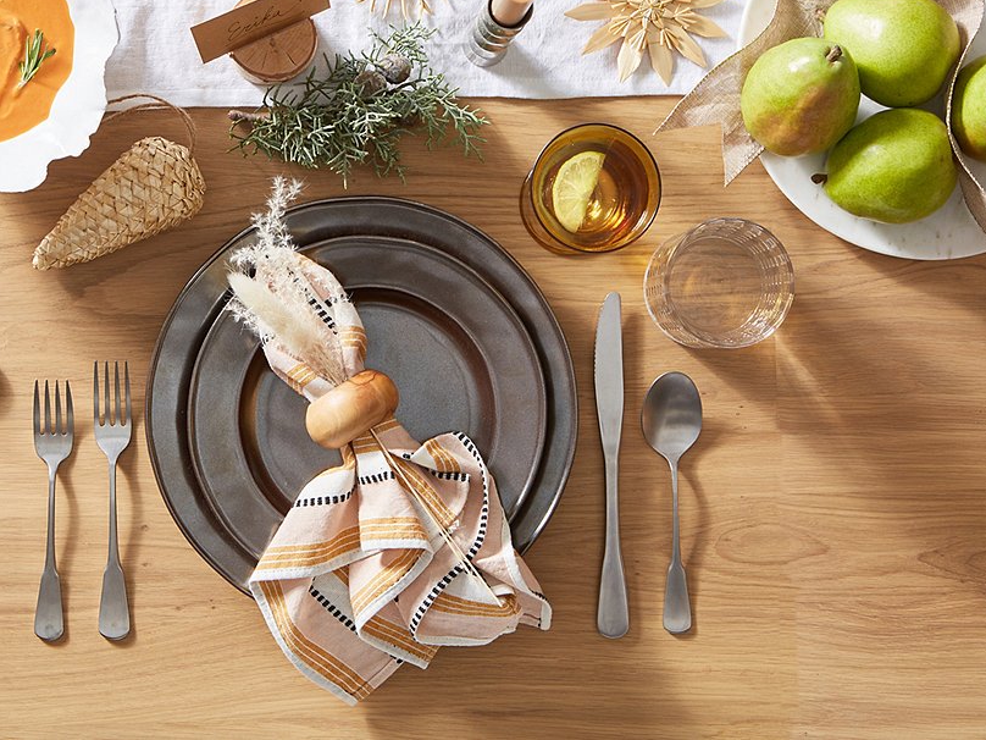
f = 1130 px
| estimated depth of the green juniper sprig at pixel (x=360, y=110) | 0.754 metres. |
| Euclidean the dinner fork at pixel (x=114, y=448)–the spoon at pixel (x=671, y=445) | 0.387 metres. |
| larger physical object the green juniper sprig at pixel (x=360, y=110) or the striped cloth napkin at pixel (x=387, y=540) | The striped cloth napkin. |
